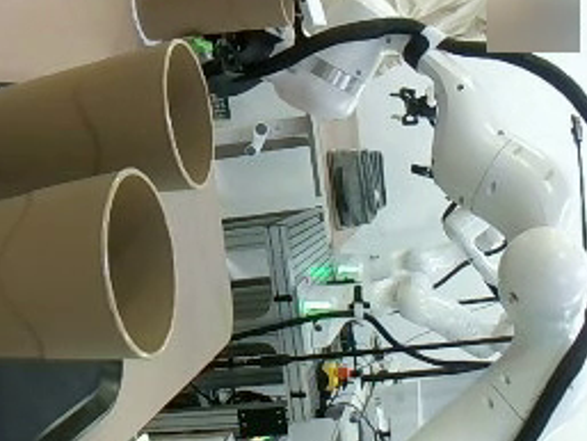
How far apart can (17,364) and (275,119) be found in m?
1.976

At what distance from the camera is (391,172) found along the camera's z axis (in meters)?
3.265

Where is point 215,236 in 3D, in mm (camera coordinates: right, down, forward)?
(-101, 20, 1083)

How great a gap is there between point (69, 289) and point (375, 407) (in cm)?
276.6

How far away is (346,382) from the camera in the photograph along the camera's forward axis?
2678 mm

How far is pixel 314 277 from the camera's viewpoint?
2.676m

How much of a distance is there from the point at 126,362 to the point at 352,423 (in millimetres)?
1999

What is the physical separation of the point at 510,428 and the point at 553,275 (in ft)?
0.606

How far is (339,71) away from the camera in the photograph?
3.475 feet

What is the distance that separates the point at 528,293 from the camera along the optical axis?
954 millimetres

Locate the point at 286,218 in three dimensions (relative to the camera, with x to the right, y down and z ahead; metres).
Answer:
(-0.020, -0.008, 2.561)

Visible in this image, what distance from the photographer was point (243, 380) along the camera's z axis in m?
2.461

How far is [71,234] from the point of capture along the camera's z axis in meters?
0.329

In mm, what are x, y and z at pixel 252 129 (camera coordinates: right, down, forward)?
(-121, -276, 2481)

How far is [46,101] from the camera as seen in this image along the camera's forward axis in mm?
444

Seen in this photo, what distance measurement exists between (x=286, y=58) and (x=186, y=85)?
1.691ft

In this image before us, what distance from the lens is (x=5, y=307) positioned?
339 mm
